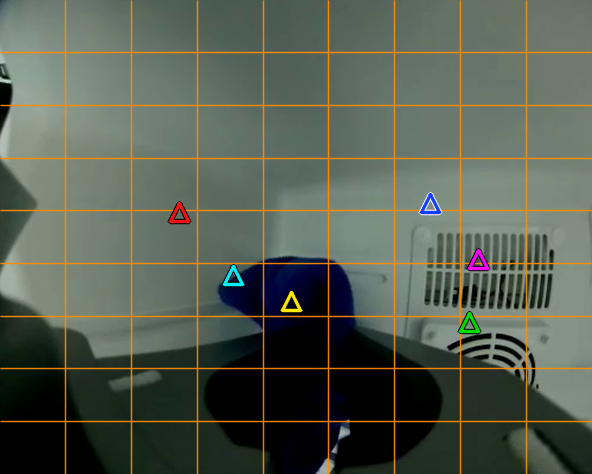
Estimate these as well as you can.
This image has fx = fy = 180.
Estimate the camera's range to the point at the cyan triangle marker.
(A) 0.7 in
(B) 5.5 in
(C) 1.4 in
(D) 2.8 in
B
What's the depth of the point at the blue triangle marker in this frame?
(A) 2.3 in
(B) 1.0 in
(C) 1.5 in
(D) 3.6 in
D
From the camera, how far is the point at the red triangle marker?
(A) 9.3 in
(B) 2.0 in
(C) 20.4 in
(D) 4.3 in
D
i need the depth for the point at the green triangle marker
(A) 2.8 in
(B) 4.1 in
A
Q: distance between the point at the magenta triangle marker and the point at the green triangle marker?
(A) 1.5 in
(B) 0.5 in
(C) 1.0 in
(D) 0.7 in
A
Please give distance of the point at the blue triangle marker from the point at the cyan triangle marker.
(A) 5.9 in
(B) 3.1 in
A
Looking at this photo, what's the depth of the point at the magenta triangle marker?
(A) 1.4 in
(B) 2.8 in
B
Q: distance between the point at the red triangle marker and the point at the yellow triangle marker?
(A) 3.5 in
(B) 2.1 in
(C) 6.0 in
A
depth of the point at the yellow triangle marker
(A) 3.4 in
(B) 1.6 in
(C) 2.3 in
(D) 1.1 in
A
